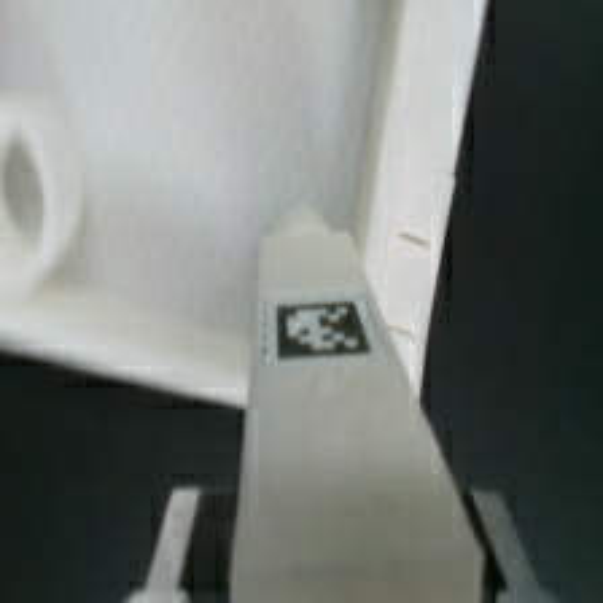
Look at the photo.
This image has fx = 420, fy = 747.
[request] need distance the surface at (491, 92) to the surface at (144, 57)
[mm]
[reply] I'd say 139 millimeters.
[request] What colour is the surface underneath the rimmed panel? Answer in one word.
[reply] Black
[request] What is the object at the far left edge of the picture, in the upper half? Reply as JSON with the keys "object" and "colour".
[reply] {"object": "round ring-shaped socket", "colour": "white"}
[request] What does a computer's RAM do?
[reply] Temporarily holds data in use
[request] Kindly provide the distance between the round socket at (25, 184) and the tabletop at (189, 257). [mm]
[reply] About 62 millimeters apart.
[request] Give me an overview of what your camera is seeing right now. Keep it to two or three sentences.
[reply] A long white block with a small square black-and-white marker reaches up from the bottom of the view, between what look like your gripper's fingers. Beyond it is a white panel with raised edges and a round ring on its left side, lying over a dark surface. The picture is rather blurry.
